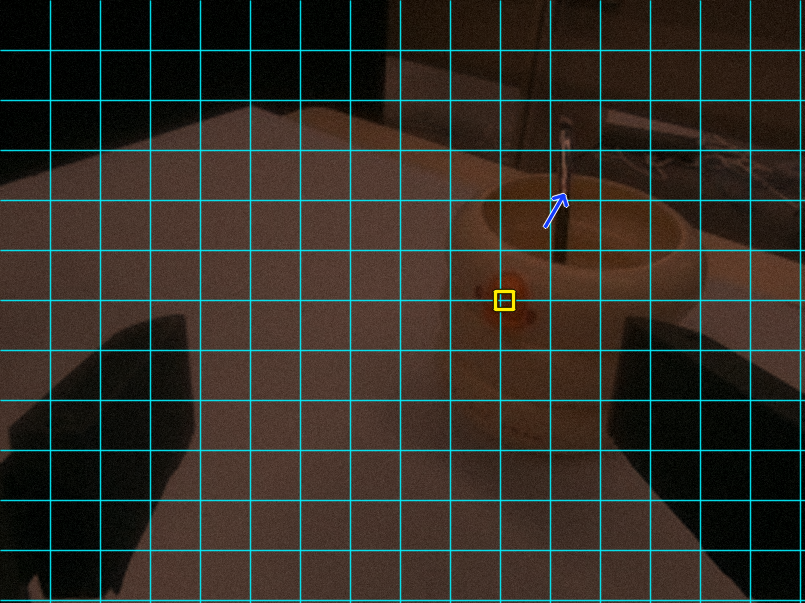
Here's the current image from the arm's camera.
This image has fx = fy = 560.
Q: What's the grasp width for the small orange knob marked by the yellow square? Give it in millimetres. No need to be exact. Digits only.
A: 16
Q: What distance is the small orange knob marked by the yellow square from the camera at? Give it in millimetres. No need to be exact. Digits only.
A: 204
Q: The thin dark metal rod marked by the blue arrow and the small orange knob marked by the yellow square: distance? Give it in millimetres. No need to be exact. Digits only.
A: 78
